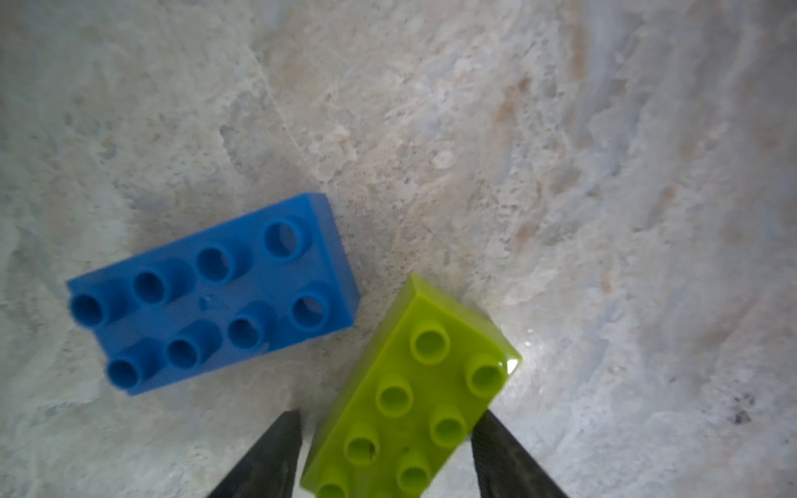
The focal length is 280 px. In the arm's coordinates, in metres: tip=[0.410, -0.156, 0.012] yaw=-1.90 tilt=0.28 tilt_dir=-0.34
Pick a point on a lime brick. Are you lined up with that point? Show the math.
Lime brick: pixel (409, 396)
Going straight down, the gripper lands at: (387, 418)
Error right in the picture ≈ 0.006 m
Error up in the picture ≈ 0.025 m
Picture right, in the arm's axes = (cos(yaw), sin(yaw)) = (cos(-1.90), sin(-1.90)) = (-0.323, -0.946)
Picture up, in the arm's axes = (-sin(yaw), cos(yaw)) = (0.946, -0.323)
Move = error right * picture right + error up * picture up = 0.006 * (-0.323, -0.946) + 0.025 * (0.946, -0.323) = (0.022, -0.014) m
Target = tip + move = (0.410, -0.156) + (0.022, -0.014) = (0.432, -0.170) m
Length of the move = sqrt(0.022^2 + (-0.014)^2) = 0.026 m
Lined up (within 0.02 m)? 0.026 >= 0.02, so no
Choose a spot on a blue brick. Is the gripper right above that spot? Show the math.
Blue brick: pixel (216, 292)
Going straight down, the gripper lands at: (387, 418)
Error right in the picture ≈ -0.039 m
Error up in the picture ≈ 0.049 m
Picture right, in the arm's axes = (cos(yaw), sin(yaw)) = (cos(-1.90), sin(-1.90)) = (-0.323, -0.946)
Picture up, in the arm's axes = (-sin(yaw), cos(yaw)) = (0.946, -0.323)
Move = error right * picture right + error up * picture up = -0.039 * (-0.323, -0.946) + 0.049 * (0.946, -0.323) = (0.059, 0.021) m
Target = tip + move = (0.410, -0.156) + (0.059, 0.021) = (0.469, -0.135) m
Length of the move = sqrt(0.059^2 + 0.021^2) = 0.063 m
Lined up (within 0.02 m)? 0.063 >= 0.02, so no
